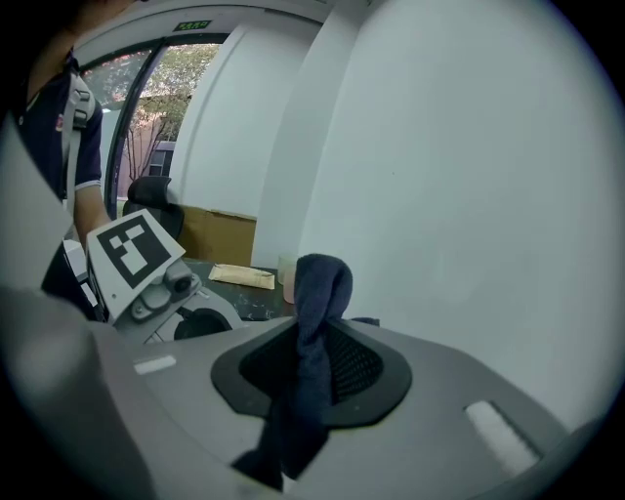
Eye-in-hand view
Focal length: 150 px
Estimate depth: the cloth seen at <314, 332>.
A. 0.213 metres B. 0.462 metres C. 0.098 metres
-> C
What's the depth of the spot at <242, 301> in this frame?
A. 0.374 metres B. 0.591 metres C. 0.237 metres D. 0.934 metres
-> A
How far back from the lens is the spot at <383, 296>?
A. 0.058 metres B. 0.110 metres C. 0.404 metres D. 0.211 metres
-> D
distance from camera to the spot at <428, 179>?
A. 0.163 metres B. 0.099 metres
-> A
